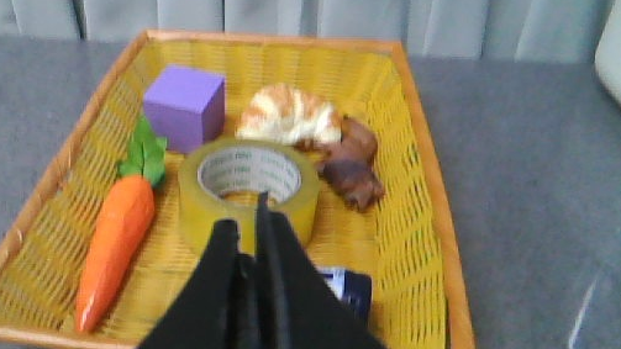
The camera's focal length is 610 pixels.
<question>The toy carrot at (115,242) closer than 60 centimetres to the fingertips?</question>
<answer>Yep.</answer>
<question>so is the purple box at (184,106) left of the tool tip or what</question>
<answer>Yep.</answer>
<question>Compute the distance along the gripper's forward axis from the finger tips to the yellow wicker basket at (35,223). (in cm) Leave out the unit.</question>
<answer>27.0</answer>
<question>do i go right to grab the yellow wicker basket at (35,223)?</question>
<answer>Nope.</answer>
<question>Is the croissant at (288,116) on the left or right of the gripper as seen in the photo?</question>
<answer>right</answer>
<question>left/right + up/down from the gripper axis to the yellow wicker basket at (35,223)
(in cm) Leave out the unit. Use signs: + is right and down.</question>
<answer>[-14.9, 16.1]</answer>
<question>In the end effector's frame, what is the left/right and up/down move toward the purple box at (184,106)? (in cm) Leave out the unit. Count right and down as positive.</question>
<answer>[-5.6, 12.4]</answer>
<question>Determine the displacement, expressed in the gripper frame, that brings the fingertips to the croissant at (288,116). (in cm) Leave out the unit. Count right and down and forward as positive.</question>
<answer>[3.8, 14.1, 41.8]</answer>
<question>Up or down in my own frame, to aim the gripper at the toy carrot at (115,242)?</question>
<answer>down</answer>
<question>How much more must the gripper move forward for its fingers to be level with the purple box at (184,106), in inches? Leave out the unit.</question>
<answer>15.8</answer>
